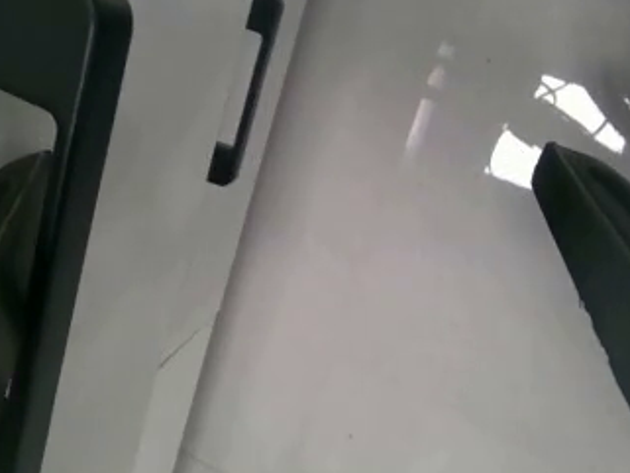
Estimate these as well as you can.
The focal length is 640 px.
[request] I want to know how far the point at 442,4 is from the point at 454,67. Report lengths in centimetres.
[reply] It comes to 4.8 centimetres.
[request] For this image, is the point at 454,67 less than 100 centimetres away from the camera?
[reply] Yes.
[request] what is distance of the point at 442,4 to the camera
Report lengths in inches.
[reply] Depth: 19.3 inches.
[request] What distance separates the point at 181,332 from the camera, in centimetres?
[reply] Close to 42.3 centimetres.
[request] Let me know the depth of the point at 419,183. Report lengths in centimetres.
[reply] I'd say 53.1 centimetres.
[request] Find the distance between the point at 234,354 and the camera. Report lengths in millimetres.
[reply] Maybe 616 millimetres.
